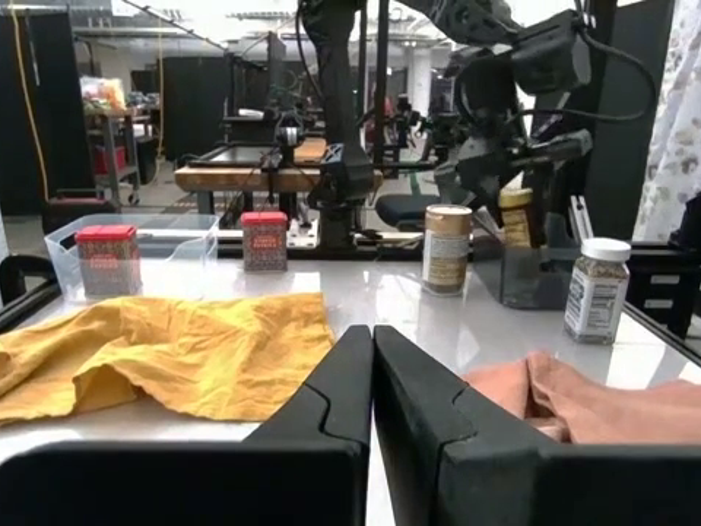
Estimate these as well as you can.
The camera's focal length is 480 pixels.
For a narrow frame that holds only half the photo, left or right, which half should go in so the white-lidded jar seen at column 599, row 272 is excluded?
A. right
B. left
B
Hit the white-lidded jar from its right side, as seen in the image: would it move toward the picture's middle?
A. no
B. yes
B
